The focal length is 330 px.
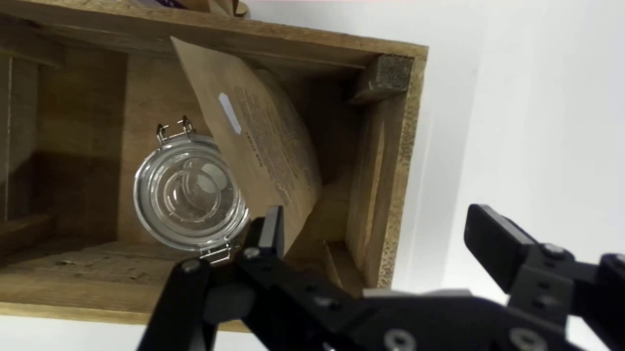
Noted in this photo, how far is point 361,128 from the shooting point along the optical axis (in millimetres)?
364

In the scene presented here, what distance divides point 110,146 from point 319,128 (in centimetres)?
22.3

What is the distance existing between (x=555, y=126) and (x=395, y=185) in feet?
0.896

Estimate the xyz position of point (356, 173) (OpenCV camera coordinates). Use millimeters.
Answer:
(53, -2, 358)

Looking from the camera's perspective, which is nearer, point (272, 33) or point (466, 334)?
point (466, 334)

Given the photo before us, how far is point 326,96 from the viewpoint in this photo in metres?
0.363

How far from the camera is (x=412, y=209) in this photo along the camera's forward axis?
38.6 centimetres

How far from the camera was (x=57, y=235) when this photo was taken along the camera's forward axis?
14.18 inches

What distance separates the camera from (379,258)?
24.9cm

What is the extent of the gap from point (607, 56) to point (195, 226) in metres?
0.477

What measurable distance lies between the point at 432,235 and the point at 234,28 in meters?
0.308

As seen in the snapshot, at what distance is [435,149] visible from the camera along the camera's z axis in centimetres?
38.0

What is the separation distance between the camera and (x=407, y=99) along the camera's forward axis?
0.231 meters

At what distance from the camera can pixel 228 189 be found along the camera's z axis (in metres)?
0.267

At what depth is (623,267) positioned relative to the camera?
0.102 meters

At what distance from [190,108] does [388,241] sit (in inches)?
9.62

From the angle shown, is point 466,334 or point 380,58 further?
point 380,58

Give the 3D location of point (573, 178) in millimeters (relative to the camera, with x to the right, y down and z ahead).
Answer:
(312, 4, 392)

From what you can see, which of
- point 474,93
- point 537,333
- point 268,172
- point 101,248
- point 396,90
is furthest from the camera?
point 474,93

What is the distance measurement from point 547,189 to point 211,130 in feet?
1.307

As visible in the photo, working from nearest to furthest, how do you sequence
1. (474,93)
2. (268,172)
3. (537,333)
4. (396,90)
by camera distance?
(537,333) → (268,172) → (396,90) → (474,93)

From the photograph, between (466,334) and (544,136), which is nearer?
(466,334)

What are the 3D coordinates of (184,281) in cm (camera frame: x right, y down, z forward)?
(-3.6, 3.2, 9.9)
